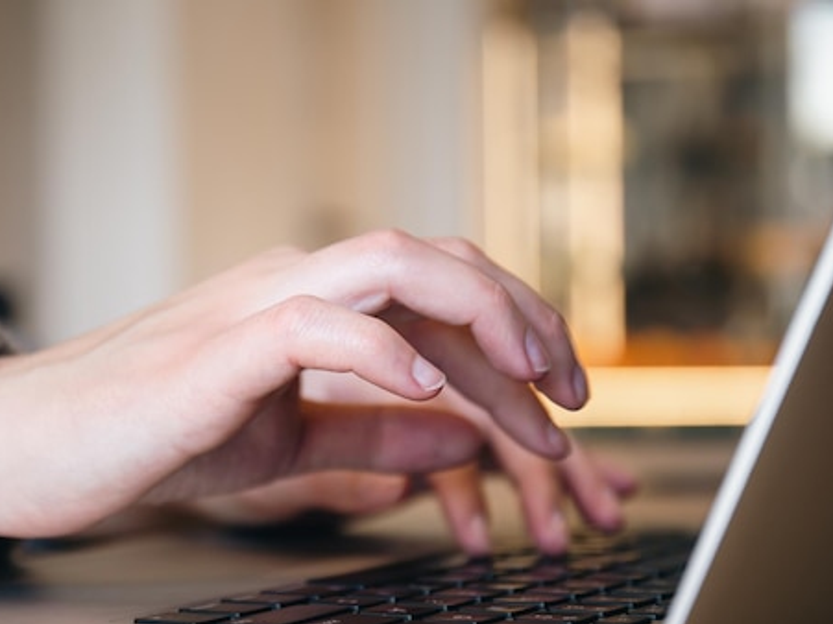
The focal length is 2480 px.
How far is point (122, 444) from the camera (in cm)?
74.8
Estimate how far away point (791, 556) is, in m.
0.623
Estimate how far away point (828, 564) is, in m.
0.650
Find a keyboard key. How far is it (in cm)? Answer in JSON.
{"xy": [279, 617], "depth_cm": 66.8}
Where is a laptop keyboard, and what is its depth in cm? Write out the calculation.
Location: (468, 600)
Endpoints: (141, 623), (678, 578)
Apparent size = sqrt((678 - 141)**2 + (623 - 578)**2) = 539 px
Actual size ~ 15.3 cm
Distance from the camera = focal length * actual size / apparent size = 2480 * 15.3 / 539 = 70.4 cm
